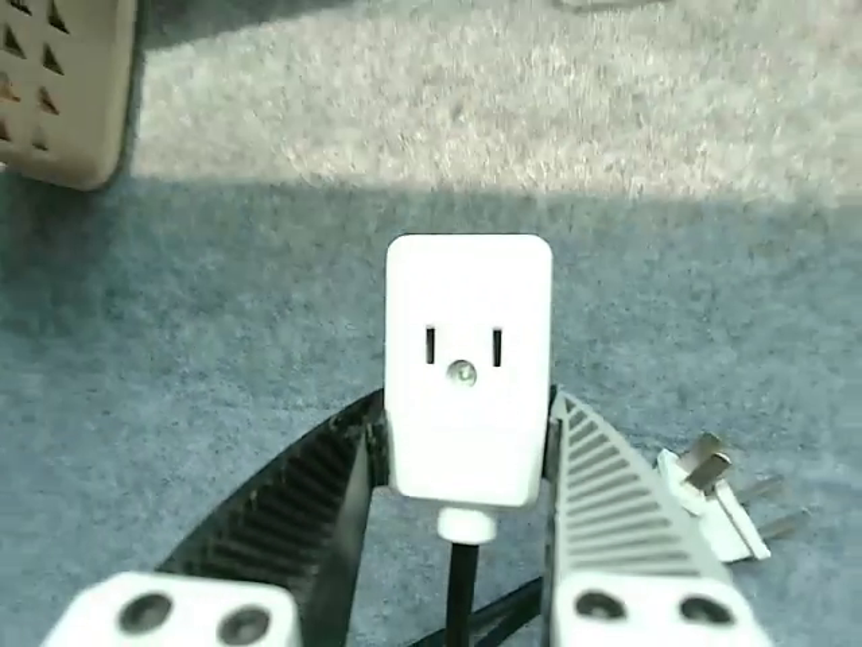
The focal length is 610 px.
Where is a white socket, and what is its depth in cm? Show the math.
Location: (468, 324)
Endpoints: (384, 368), (548, 371)
Apparent size = √((548 − 384)² + (371 − 368)²) = 164 px
Actual size ≈ 3.3 cm
Distance from the camera = focal length × actual size ÷ apparent size = 610 × 3.3 ÷ 164 = 12.3 cm
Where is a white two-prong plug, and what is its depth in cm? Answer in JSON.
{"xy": [722, 499], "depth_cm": 18.6}
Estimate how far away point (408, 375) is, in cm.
12.1
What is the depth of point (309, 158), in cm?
23.3
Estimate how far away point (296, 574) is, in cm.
8.3
